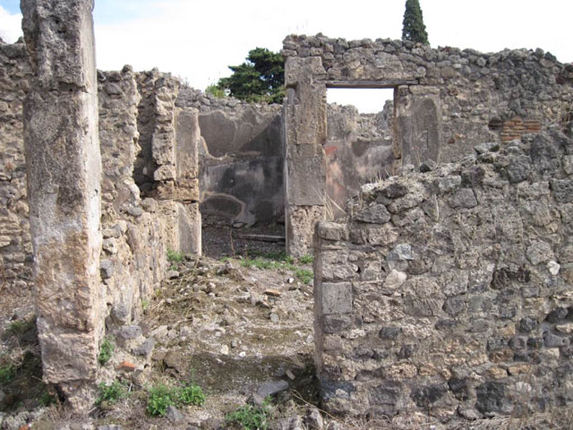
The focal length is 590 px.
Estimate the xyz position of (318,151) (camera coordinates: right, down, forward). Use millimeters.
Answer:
(496, -997, 9250)

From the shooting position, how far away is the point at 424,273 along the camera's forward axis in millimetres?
3848

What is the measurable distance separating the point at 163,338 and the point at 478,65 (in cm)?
700

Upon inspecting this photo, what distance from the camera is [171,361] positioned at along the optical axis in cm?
447

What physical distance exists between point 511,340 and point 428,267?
0.76m

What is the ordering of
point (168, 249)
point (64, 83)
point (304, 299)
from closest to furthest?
1. point (64, 83)
2. point (304, 299)
3. point (168, 249)

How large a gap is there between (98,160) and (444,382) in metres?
2.77

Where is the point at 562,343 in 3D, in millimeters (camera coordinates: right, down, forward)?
(1870, 871, 4000)

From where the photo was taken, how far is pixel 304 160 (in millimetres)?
9242

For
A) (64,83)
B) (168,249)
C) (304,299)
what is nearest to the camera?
(64,83)

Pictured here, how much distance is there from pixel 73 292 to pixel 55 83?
132 centimetres

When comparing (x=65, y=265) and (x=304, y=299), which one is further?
(x=304, y=299)

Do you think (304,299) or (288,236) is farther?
(288,236)

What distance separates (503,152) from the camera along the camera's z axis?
3.89 meters

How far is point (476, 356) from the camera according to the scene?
3.91 meters

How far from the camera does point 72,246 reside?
12.3ft

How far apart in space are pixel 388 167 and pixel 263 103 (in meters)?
2.94

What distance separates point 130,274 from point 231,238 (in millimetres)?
6160

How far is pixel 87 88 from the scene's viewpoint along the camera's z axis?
12.3 ft

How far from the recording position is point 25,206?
21.3 feet

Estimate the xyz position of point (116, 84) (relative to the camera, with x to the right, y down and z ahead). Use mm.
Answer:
(-1969, -1503, 6812)

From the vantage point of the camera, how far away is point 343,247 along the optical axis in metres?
3.81

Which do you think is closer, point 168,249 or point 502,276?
point 502,276
